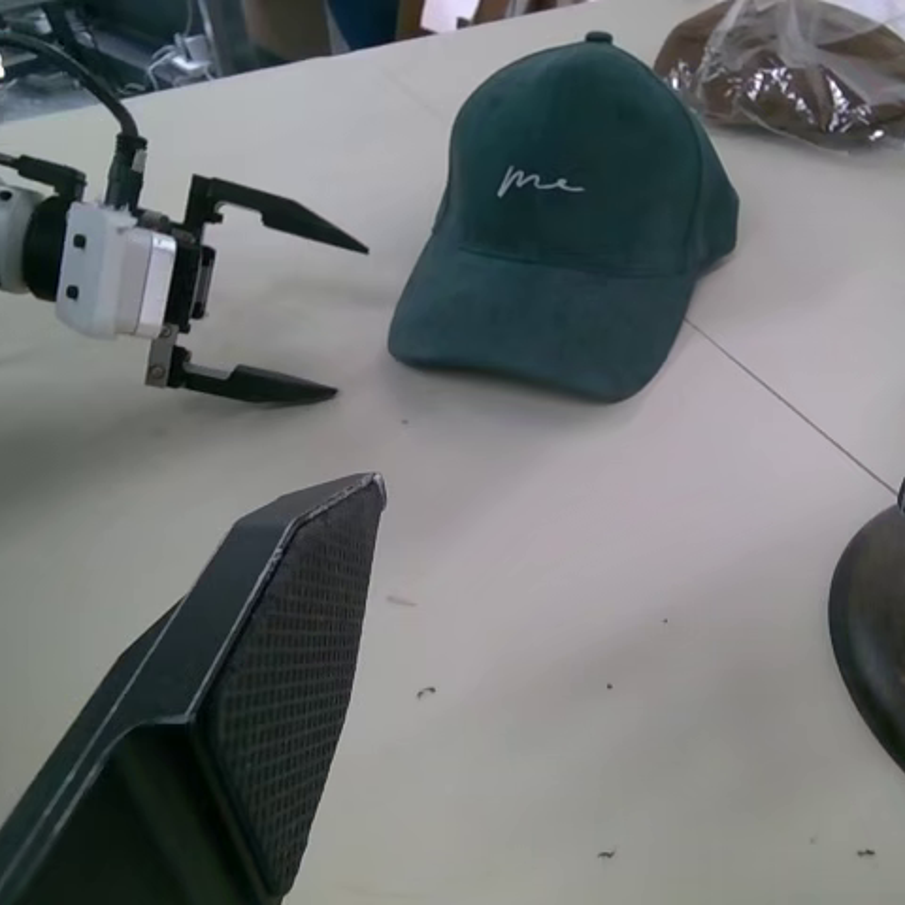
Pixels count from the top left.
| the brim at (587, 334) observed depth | 39 centimeters |
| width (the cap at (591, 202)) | 17 centimeters |
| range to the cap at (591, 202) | 40 centimeters |
